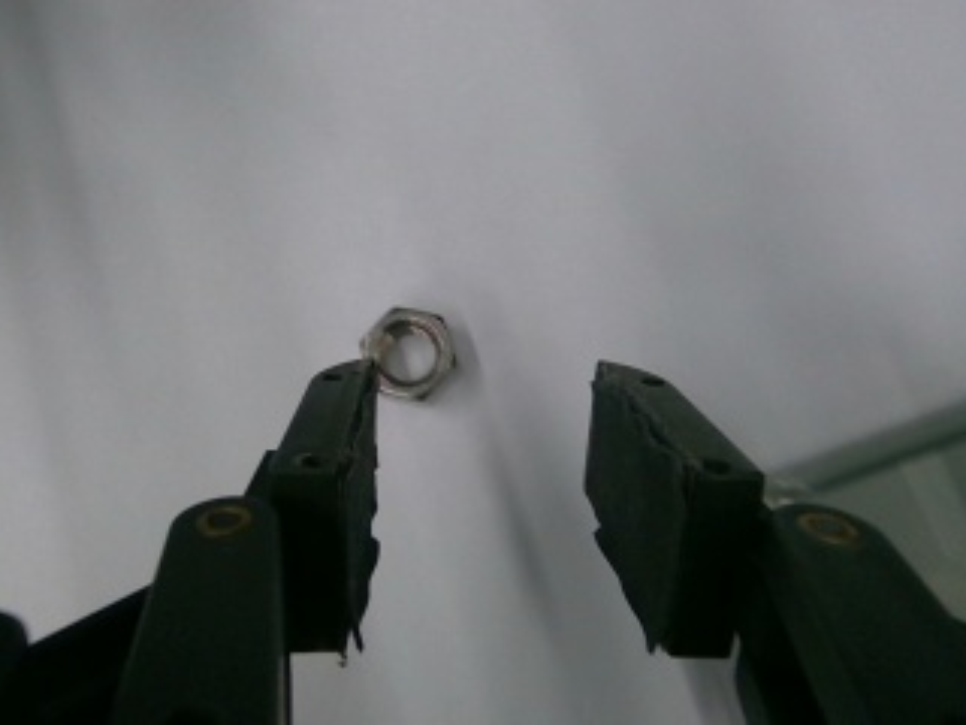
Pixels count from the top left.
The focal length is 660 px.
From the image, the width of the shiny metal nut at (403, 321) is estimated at 22 mm.
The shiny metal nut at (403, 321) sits 154 mm from the camera.
